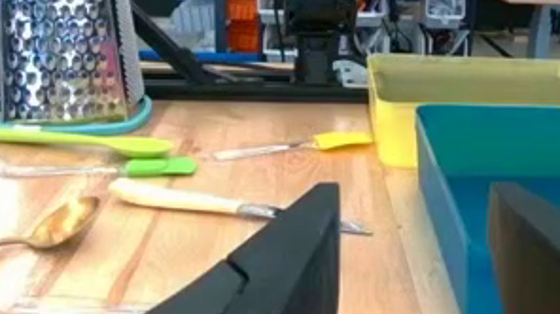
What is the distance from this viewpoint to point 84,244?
0.466 meters

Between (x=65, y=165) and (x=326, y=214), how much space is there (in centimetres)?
54.1

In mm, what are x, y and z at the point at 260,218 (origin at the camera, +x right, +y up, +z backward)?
(-14, -48, -496)

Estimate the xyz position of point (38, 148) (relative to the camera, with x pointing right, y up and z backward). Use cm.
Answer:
(-23.3, 1.0, -63.2)

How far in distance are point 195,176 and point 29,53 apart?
22.5cm

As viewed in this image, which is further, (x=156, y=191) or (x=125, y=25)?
(x=125, y=25)

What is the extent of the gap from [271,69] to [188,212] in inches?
13.92

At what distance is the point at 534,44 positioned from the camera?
254.2 centimetres

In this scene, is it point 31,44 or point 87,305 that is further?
point 31,44

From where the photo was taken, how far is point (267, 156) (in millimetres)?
612

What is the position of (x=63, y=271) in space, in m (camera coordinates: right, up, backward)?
(-0.142, -0.075, -0.436)

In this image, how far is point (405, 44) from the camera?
238.4 centimetres

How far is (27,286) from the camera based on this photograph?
0.422 meters

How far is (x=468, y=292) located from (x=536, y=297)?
0.282 m

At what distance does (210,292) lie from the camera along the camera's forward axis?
0.069 m

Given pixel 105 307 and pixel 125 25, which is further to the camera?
pixel 125 25

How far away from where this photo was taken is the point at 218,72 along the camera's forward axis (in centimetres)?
79.5

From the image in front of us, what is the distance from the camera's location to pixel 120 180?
0.538 m

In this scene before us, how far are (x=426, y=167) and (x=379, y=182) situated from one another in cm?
6.8

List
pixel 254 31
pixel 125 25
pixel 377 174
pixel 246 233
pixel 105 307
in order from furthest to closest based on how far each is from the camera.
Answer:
pixel 254 31 → pixel 125 25 → pixel 377 174 → pixel 246 233 → pixel 105 307

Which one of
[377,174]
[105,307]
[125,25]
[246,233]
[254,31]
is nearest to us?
[105,307]

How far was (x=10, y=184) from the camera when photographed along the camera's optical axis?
0.558 metres

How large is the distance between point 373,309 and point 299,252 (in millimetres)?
330
